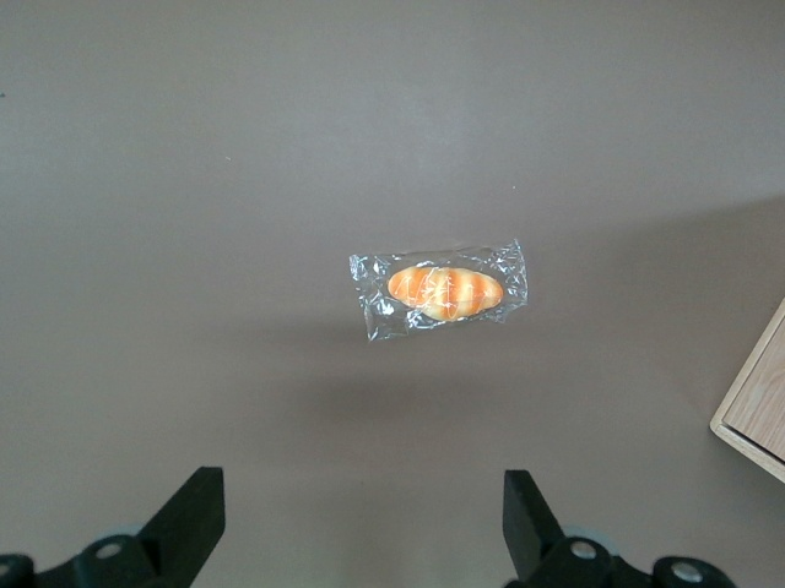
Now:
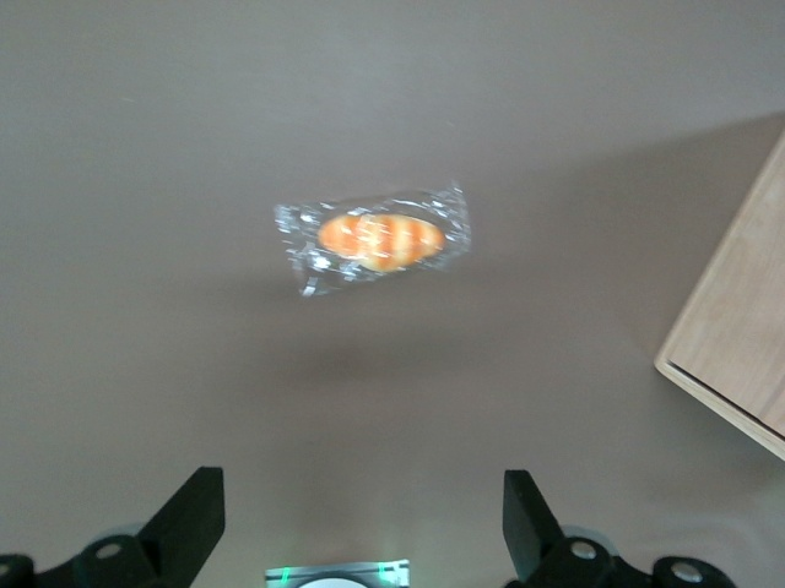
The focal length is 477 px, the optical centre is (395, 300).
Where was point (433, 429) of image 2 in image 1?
[484, 477]
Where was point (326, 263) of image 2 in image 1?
[391, 310]
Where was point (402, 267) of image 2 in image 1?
[463, 317]
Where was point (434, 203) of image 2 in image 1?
[496, 259]
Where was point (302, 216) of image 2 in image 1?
[374, 266]
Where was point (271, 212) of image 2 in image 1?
[346, 261]
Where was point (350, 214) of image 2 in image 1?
[417, 266]
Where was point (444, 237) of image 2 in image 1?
[504, 290]
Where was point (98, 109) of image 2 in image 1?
[203, 166]
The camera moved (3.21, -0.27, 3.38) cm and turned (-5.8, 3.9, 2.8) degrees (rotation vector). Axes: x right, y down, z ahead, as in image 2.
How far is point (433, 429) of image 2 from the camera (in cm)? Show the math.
Match in image 1: (484, 477)
Lens distortion: small
With the camera's turn undone = (484, 477) rotated by (5.8, -3.9, -2.8) degrees = (456, 419)
Shift in x = 456 − 433 = 23 px
Pixels from centre = 456 − 395 = 61 px
Depth = (focal length × move right − pixels from centre × move ahead) ÷ shift = (477 × 3.21 − 61 × 3.38) ÷ 23 = (1531.17 − 206.18) ÷ 23 = 1324.99 ÷ 23 = 57.6 cm
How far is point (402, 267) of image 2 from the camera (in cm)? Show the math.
Match in image 1: (463, 317)
Lens distortion: small
With the camera's turn undone = (463, 317) rotated by (5.8, -3.9, -2.8) degrees = (430, 266)
Shift in x = 430 − 402 = 28 px
Pixels from centre = 430 − 395 = 35 px
Depth = (focal length × move right − pixels from centre × move ahead) ÷ shift = (477 × 3.21 − 35 × 3.38) ÷ 28 = (1531.17 − 118.3) ÷ 28 = 1412.87 ÷ 28 = 50.5 cm
